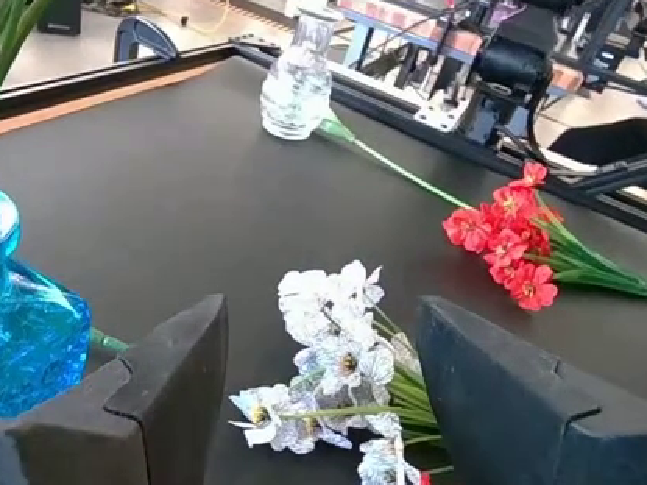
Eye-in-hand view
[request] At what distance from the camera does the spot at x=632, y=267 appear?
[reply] ~53.6 cm.
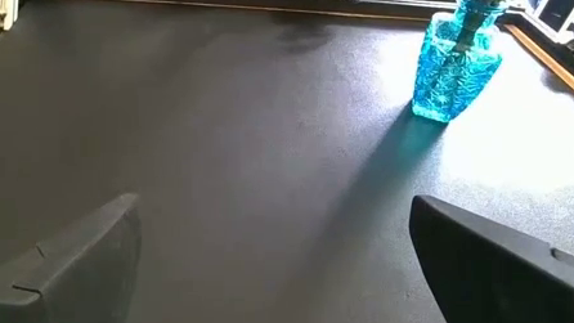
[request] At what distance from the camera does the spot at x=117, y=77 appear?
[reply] ~42.9 cm.
